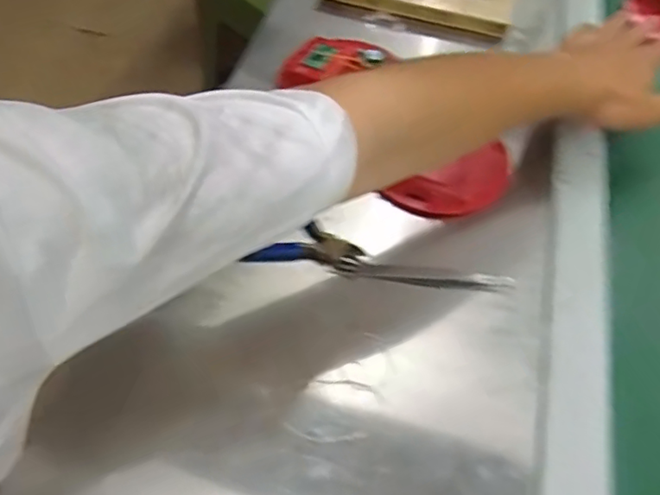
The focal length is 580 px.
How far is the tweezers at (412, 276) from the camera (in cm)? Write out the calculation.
Edge pixels: (332, 268), (513, 287)
Real span parallel to the image plane: about 13.6 cm
Apparent span = sqrt((513 - 332)^2 + (287 - 268)^2) = 182 px
Distance = focal length * real span / apparent span = 580 * 13.6 / 182 = 43.3 cm
